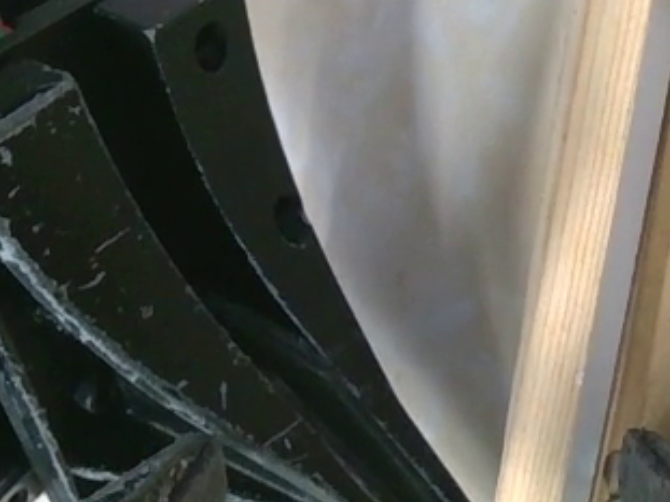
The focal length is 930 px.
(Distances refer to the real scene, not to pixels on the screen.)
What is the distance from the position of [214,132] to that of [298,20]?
8.9cm

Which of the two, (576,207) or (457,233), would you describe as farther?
(457,233)

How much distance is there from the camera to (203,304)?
0.503ft

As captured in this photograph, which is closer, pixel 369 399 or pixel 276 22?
pixel 369 399

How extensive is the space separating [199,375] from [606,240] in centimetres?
6.7

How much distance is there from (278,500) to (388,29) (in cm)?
10.4

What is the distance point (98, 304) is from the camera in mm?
142

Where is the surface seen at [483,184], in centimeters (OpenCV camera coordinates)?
(3.0, -1.3, 18.6)

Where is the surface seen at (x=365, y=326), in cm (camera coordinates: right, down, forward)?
(0.8, 1.8, 22.4)

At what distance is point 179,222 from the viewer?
162 millimetres

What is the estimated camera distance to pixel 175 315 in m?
0.149

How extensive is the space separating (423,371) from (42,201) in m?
0.100

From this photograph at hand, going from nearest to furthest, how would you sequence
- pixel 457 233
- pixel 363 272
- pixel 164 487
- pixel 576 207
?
pixel 164 487 < pixel 576 207 < pixel 457 233 < pixel 363 272

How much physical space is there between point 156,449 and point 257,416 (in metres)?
0.026

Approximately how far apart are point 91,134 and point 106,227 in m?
0.013

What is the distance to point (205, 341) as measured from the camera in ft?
0.496

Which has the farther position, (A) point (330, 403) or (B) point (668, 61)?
(A) point (330, 403)

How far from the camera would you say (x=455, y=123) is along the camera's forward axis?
0.630 ft

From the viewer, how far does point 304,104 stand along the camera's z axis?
23.8 cm

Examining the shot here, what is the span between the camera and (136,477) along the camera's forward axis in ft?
0.400

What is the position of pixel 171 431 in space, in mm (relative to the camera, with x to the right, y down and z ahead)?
(-28, 31, 162)

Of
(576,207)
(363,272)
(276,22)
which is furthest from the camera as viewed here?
(276,22)

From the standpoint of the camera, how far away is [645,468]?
0.422 feet
